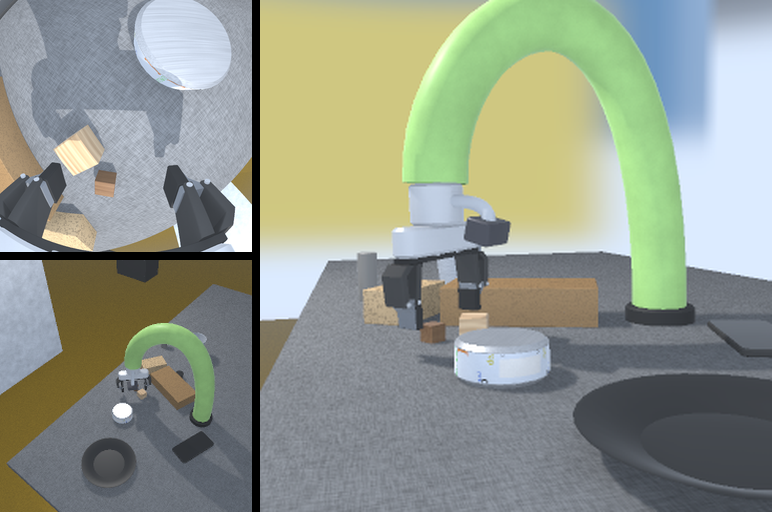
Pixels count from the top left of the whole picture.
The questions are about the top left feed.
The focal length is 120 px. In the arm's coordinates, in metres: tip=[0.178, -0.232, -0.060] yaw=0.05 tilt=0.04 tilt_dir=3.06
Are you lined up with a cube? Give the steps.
Cube: pixel (105, 183)
Where the gripper would land: (116, 161)
Error right in the image ≈ -0.009 m
Error up in the image ≈ -0.015 m
Image right, in the arm's axes = (cos(yaw), sin(yaw)) = (cos(0.05), sin(0.05)) = (0.999, 0.050)
Image up, in the arm's axes = (-sin(yaw), cos(yaw)) = (-0.050, 0.999)
Move = error right · image right + error up · image up = -0.009 · (0.999, 0.050) + (-0.015) · (-0.050, 0.999) = (-0.008, -0.015) m
New position = tip + move = (0.178, -0.232) + (-0.008, -0.015) = (0.170, -0.247) m
Distance to move = √((-0.008)² + (-0.015)²) = 0.017 m
Lined up (within 0.02 m)? 0.017 < 0.02, so yes
